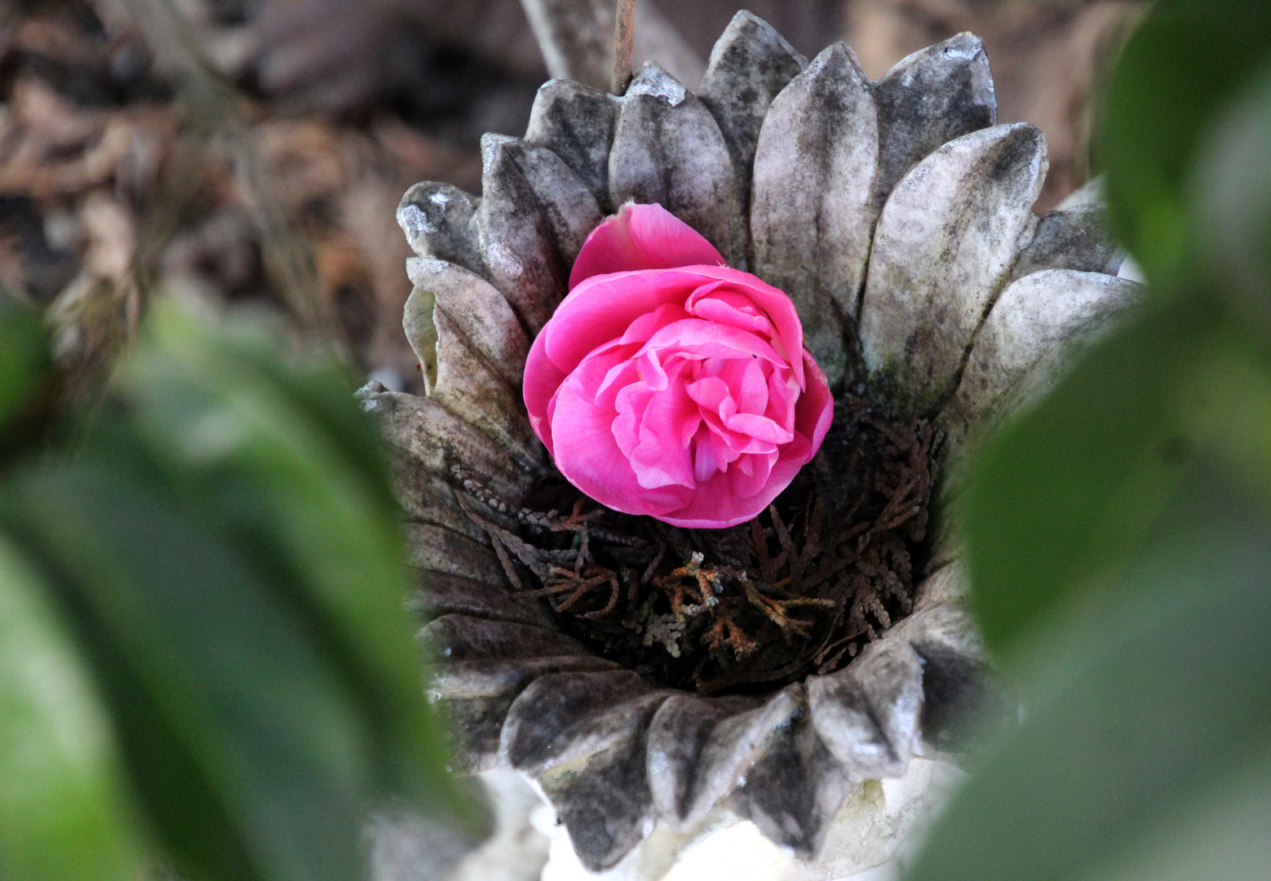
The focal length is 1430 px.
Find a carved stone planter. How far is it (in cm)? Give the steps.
Location: (871, 312)
Endpoints: (560, 814), (922, 51)
Span in pixels = sqrt((922 - 560)^2 + (814 - 51)^2) = 845 px
Real span ≈ 21.2 cm
Distance = focal length * real span / span in pixels = 1430 * 21.2 / 845 = 35.9 cm
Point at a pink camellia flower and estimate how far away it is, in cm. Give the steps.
Location: (675, 379)
Endpoints: (583, 245), (762, 509)
Span in pixels = sqrt((762 - 583)^2 + (509 - 245)^2) = 319 px
Real span ≈ 7.7 cm
Distance = focal length * real span / span in pixels = 1430 * 7.7 / 319 = 34.5 cm
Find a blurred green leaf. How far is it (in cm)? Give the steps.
Location: (296, 518)
Endpoints: (170, 307), (476, 819)
Span in pixels = sqrt((476 - 170)^2 + (819 - 307)^2) = 596 px
Real span ≈ 8.7 cm
Distance = focal length * real span / span in pixels = 1430 * 8.7 / 596 = 20.9 cm
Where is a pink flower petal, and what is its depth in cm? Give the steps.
Location: (641, 245)
Endpoints: (578, 252), (713, 245)
Span in pixels = sqrt((713 - 578)^2 + (252 - 245)^2) = 135 px
Real span ≈ 3.4 cm
Distance = focal length * real span / span in pixels = 1430 * 3.4 / 135 = 36.0 cm
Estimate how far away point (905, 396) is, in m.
0.386
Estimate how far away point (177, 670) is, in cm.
20.0
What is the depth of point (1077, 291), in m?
0.320
